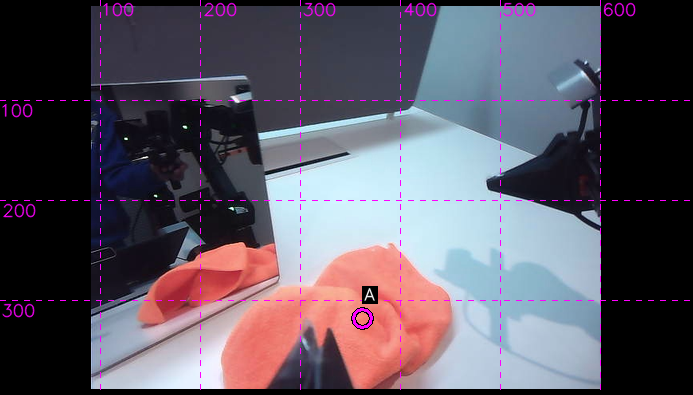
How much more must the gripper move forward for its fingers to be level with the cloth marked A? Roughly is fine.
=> 18 centimetres along the approach axis.
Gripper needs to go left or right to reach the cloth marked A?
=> Right, I think.
